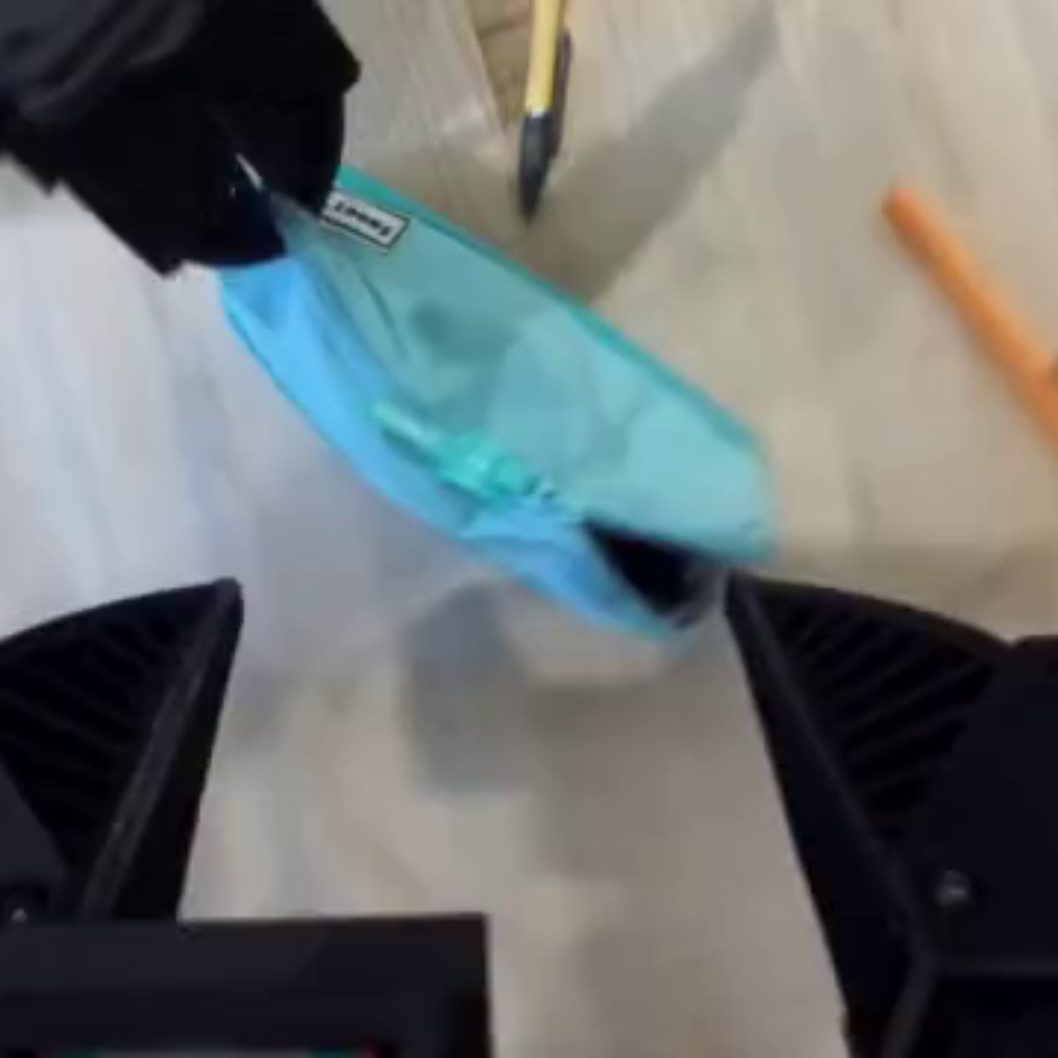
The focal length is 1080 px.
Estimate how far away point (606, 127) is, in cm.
40.4
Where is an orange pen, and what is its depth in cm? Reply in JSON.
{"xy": [1041, 377], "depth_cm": 37.3}
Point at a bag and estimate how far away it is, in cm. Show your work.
Pixel: (521, 427)
Endpoints: (263, 265), (746, 563)
Apparent span = √((746 − 263)² + (563 − 265)²) = 568 px
Real span ≈ 18.2 cm
Distance from the camera = focal length × real span ÷ apparent span = 1080 × 18.2 ÷ 568 = 34.6 cm
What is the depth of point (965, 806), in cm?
11.9
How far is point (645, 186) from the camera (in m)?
0.403
